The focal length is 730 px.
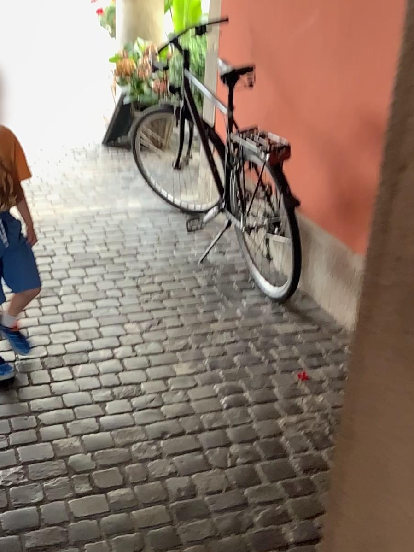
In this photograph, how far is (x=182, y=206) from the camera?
173 inches

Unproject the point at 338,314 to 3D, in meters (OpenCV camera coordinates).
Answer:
(0.57, 0.17, 3.22)

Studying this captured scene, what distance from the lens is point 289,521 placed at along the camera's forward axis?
210 centimetres

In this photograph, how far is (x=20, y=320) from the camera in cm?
294

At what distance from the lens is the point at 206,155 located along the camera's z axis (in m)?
3.65

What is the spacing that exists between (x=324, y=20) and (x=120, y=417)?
186 centimetres

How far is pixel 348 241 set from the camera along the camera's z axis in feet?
10.8

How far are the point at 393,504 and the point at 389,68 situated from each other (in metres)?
2.42

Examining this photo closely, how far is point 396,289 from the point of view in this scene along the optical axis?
0.57 metres

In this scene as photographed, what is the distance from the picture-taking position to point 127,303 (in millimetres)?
3321

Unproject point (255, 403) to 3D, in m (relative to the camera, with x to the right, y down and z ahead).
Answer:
(0.17, 0.46, 2.63)

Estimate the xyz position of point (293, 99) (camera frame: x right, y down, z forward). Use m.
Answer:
(0.40, -0.82, 3.47)

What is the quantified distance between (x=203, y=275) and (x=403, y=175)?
3078 mm

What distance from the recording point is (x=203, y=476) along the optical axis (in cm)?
225

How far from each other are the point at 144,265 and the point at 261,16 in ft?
4.43

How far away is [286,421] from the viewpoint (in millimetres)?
2544

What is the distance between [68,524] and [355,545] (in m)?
1.52
